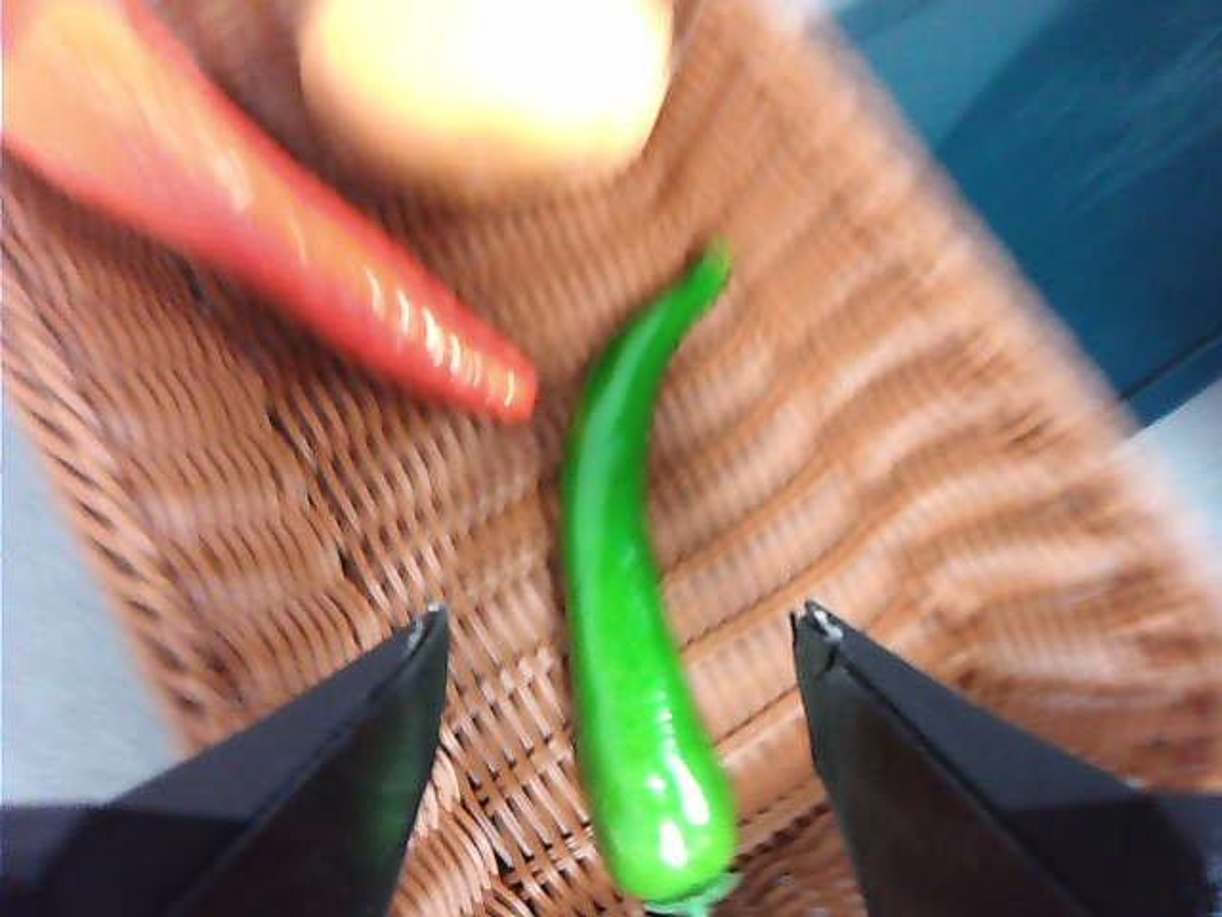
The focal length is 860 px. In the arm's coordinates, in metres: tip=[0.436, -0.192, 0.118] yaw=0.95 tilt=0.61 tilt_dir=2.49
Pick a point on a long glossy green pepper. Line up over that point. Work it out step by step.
Long glossy green pepper: at (631, 633)
Spot straight below the gripper: (620, 650)
Gap right in the image ≈ 0.002 m
Gap up in the image ≈ 0.004 m
Image right, in the arm's axes = (cos(yaw), sin(yaw)) = (cos(0.95), sin(0.95)) = (0.582, 0.813)
Image up, in the arm's axes = (-sin(yaw), cos(yaw)) = (-0.813, 0.582)
Move = gap right × image right + gap up × image up = 0.002 × (0.582, 0.813) + 0.004 × (-0.813, 0.582) = (-0.002, 0.004) m
Target = tip + move = (0.436, -0.192) + (-0.002, 0.004) = (0.434, -0.188) m
Length of the move = √((-0.002)² + 0.004²) = 0.004 m
Lined up to begin with (within 0.02 m)? 0.004 < 0.02, so yes
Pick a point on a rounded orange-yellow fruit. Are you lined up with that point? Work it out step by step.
Rounded orange-yellow fruit: at (487, 79)
Spot straight below the gripper: (620, 650)
Gap right in the image ≈ -0.031 m
Gap up in the image ≈ 0.130 m
Image right, in the arm's axes = (cos(yaw), sin(yaw)) = (cos(0.95), sin(0.95)) = (0.582, 0.813)
Image up, in the arm's axes = (-sin(yaw), cos(yaw)) = (-0.813, 0.582)
Move = gap right × image right + gap up × image up = -0.031 × (0.582, 0.813) + 0.130 × (-0.813, 0.582) = (-0.124, 0.050) m
Target = tip + move = (0.436, -0.192) + (-0.124, 0.050) = (0.312, -0.142) m
Length of the move = √((-0.124)² + 0.050²) = 0.134 m
Lined up (within 0.02 m)? 0.134 ≥ 0.02, so no
